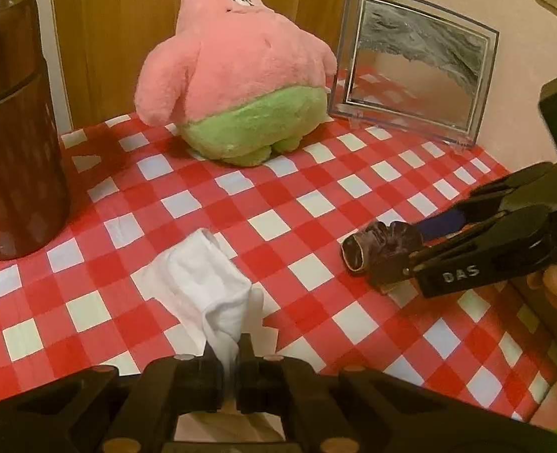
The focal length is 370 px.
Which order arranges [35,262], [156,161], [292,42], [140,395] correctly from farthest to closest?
1. [156,161]
2. [292,42]
3. [35,262]
4. [140,395]

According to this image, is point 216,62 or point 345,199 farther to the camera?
point 345,199

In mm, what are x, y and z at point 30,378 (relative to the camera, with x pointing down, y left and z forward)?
(99, 161, 190)

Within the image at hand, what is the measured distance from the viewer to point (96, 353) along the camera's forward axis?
8.53 inches

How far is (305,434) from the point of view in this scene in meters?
0.062

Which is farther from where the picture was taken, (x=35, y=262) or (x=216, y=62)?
(x=216, y=62)

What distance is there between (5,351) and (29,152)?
144mm

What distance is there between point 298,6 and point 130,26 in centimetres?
22.9

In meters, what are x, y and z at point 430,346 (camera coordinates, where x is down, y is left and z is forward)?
(0.091, -0.122, 0.265)

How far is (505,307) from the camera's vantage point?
30.4 cm

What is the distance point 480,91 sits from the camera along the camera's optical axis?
428mm

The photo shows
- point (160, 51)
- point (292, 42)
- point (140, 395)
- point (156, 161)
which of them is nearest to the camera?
point (140, 395)

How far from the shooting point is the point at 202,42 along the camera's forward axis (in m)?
0.281

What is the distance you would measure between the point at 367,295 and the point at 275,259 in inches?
3.12

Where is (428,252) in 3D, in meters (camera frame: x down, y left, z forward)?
(0.015, -0.092, 0.216)

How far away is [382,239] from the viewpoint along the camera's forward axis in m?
0.283

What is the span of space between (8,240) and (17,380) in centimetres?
11.2

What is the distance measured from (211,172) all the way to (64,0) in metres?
0.229

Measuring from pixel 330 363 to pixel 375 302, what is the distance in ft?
0.219

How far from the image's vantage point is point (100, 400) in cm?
7.2

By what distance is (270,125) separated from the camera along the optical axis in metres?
0.322

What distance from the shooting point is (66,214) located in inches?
11.08
